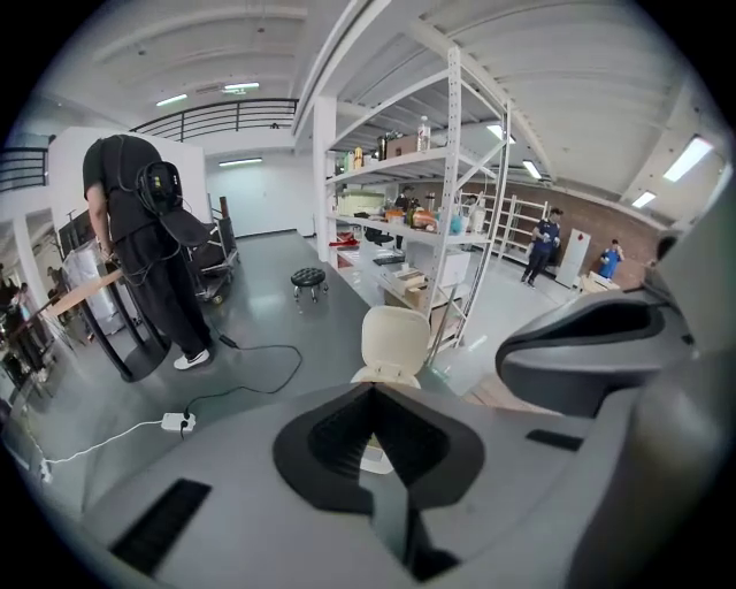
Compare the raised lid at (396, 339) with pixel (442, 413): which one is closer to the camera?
pixel (442, 413)
